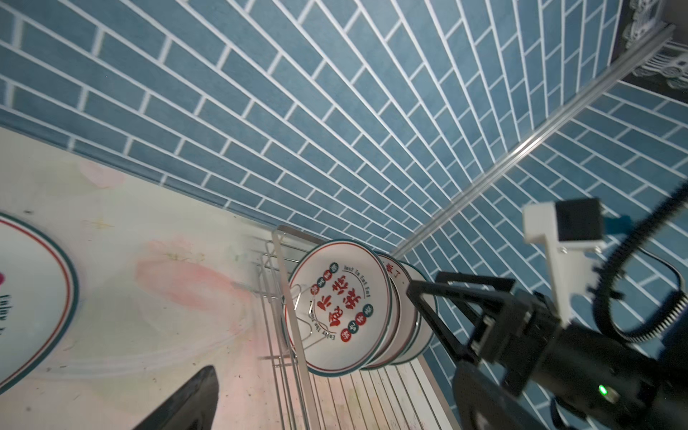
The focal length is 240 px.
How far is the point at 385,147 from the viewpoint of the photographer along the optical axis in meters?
0.58

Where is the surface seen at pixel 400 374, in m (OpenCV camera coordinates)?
(0.161, 0.319, 0.590)

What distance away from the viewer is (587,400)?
0.15 m

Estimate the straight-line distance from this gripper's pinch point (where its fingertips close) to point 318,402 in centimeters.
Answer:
35.7

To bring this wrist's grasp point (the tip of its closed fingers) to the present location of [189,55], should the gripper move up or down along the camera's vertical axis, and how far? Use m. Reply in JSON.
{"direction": "up", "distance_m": 0.292}

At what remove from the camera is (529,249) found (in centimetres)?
68.4

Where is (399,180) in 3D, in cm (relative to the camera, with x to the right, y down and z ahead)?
(18.1, -14.1, 67.6)

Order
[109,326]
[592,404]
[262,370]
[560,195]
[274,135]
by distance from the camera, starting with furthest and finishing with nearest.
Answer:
1. [560,195]
2. [274,135]
3. [262,370]
4. [109,326]
5. [592,404]

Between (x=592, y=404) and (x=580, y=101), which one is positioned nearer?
(x=592, y=404)

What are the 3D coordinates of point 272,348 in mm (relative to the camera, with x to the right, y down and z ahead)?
(-101, 172, 392)

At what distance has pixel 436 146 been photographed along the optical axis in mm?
634

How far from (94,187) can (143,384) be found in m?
0.28

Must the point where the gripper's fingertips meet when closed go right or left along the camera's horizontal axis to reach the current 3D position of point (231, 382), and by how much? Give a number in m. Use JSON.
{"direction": "left", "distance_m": 0.136}

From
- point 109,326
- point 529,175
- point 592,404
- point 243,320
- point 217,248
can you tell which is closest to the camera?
point 592,404

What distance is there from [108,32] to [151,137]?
0.433 ft

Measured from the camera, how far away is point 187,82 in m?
0.37

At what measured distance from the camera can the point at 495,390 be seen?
2.98 inches

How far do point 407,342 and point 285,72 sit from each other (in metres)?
0.46

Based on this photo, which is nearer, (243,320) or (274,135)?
(243,320)

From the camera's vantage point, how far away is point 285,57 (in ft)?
1.26

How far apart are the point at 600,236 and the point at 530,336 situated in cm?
7.4

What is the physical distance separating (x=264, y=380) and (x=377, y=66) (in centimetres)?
52.6

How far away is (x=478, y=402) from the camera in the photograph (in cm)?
7.7

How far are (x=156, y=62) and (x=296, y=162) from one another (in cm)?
26.4

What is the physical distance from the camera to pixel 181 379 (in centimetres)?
28.4

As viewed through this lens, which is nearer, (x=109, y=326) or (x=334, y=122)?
(x=109, y=326)

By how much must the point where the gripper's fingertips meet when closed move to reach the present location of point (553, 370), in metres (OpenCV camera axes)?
(0.142, 0.030, 0.061)
